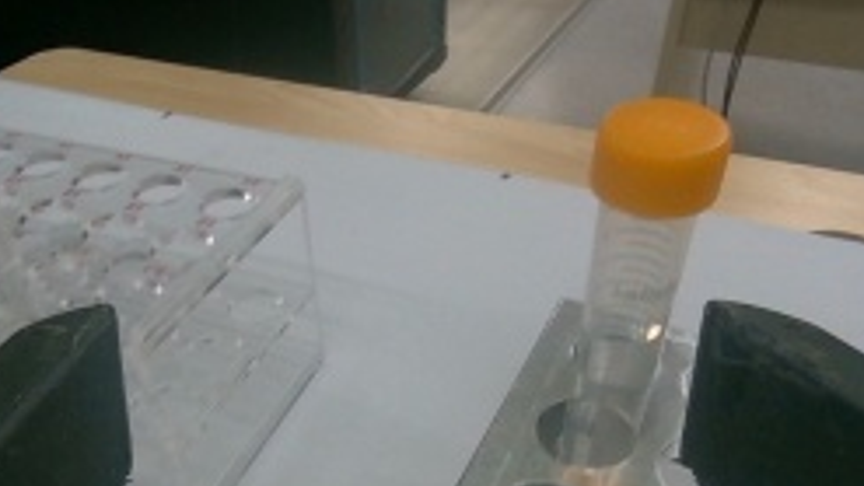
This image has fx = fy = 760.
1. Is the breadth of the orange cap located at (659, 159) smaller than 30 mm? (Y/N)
Y
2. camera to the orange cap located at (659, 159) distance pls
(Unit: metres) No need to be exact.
0.12
